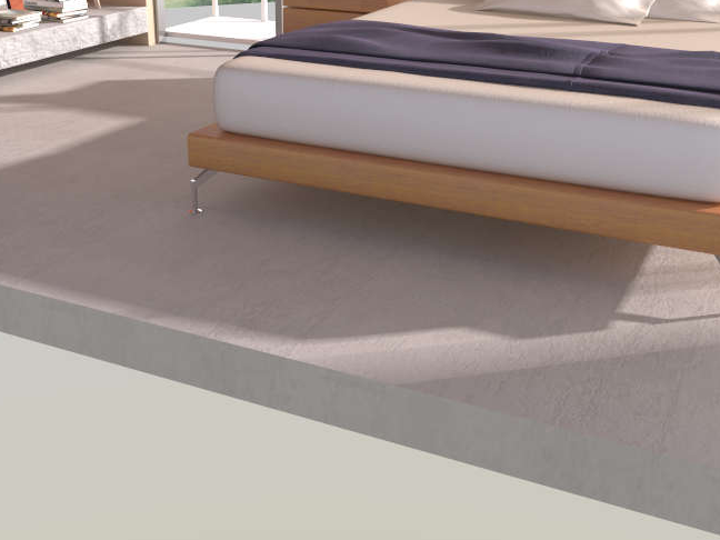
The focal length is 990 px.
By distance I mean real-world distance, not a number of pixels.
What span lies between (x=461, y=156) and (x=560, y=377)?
3.00 feet

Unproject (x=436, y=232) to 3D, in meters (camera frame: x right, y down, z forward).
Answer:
(0.28, -0.14, 3.60)

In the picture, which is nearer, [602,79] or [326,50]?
[602,79]

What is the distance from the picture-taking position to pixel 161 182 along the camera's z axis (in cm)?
407

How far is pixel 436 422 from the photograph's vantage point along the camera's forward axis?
2.56 meters

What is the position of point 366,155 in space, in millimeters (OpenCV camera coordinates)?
(21, -399, 3418)

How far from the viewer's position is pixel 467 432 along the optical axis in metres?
2.53

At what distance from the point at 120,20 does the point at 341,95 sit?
3680mm

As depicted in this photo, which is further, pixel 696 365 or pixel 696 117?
pixel 696 117

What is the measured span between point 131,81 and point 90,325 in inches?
124

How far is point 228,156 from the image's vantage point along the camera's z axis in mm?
3589

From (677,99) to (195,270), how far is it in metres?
1.62

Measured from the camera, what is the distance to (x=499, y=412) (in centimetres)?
247

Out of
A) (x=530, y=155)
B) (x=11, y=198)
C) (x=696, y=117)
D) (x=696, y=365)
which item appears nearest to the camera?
(x=696, y=365)

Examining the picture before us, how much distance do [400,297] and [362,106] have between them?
70cm

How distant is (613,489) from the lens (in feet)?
7.90

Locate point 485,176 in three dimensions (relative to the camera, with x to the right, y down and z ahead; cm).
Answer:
(40, -31, 322)

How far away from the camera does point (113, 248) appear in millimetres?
3402

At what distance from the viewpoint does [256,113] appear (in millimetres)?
3528

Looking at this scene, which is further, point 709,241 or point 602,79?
point 602,79

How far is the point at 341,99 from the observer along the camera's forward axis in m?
3.35

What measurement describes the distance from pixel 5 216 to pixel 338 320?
1529mm

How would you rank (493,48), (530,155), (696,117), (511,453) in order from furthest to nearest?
(493,48) → (530,155) → (696,117) → (511,453)
